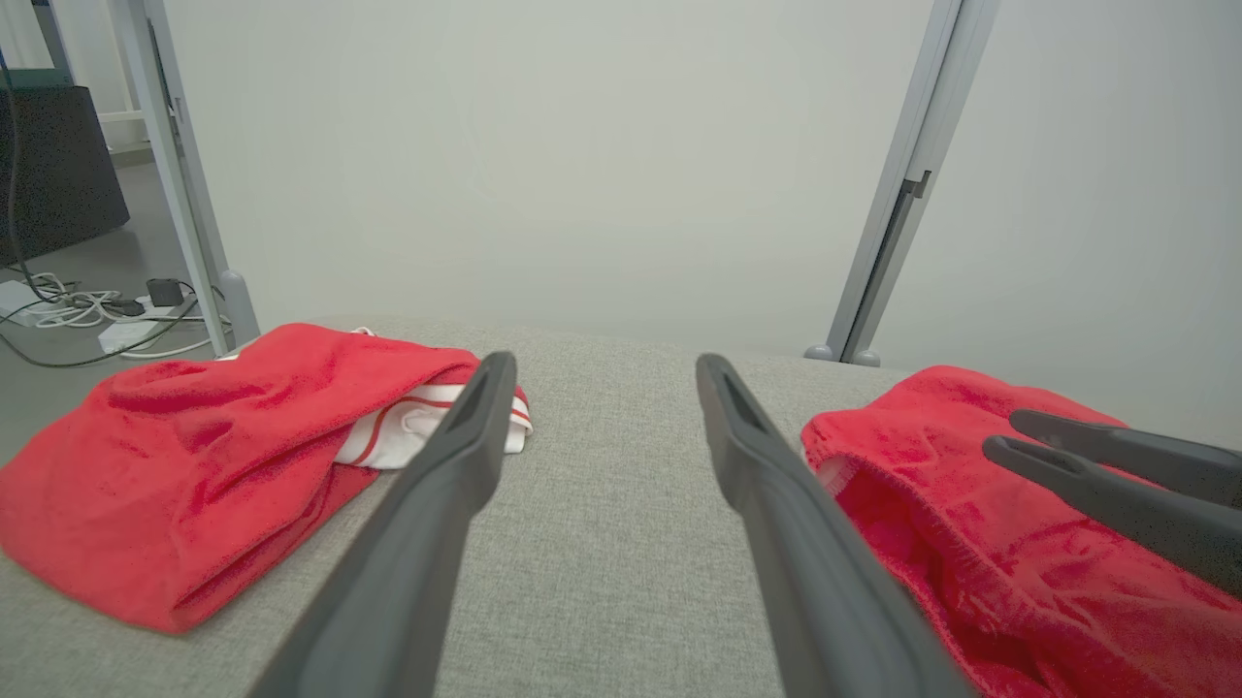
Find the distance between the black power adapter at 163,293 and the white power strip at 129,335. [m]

0.123 m

